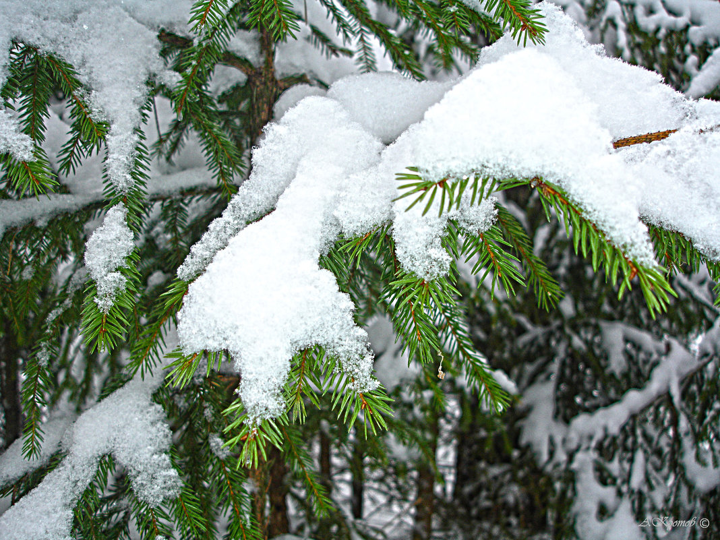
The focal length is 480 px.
From this vantage point, how far off is the snow-covered spruce branch at (549,201)?
A: 14.9 inches
B: 7.4 inches
Answer:
A
